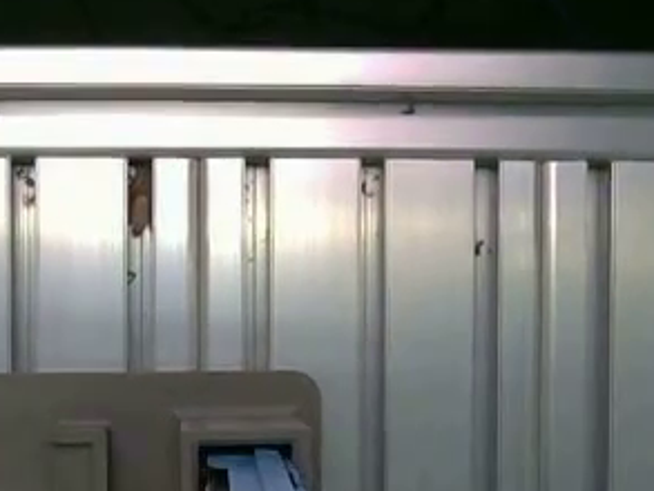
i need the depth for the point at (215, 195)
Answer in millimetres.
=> approx. 307 mm
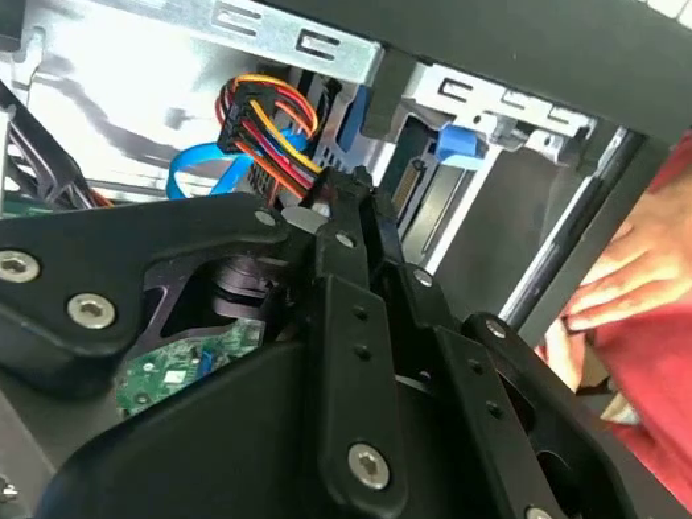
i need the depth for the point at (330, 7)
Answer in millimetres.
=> approx. 126 mm
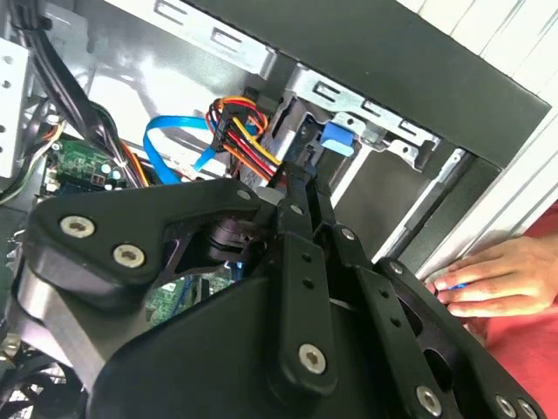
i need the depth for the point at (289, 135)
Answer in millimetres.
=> approx. 185 mm
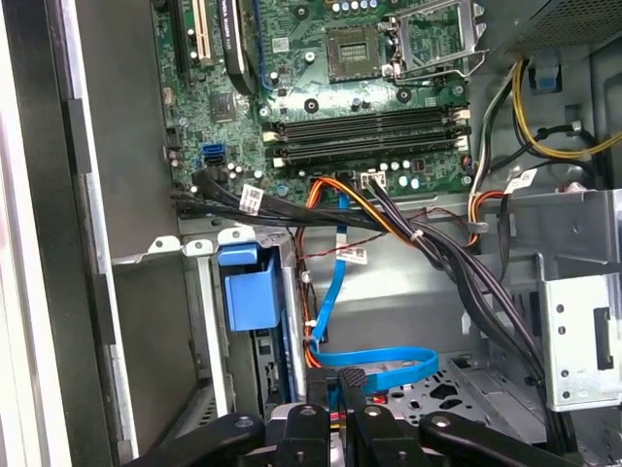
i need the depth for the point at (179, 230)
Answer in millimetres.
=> approx. 328 mm
